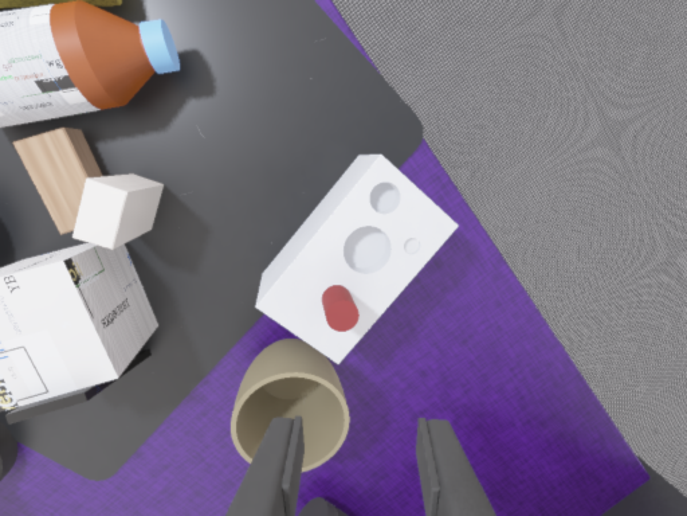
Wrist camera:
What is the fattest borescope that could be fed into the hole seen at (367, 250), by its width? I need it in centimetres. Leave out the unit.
3.4
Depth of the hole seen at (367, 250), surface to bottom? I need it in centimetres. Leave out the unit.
1.5
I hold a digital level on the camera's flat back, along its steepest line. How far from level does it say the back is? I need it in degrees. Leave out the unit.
17
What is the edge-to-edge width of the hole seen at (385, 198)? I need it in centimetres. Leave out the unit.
2.1
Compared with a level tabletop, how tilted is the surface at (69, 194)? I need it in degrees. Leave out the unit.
0
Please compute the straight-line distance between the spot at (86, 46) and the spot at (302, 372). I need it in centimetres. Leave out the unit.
24.4
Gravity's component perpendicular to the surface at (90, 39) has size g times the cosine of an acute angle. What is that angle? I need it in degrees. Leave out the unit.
33
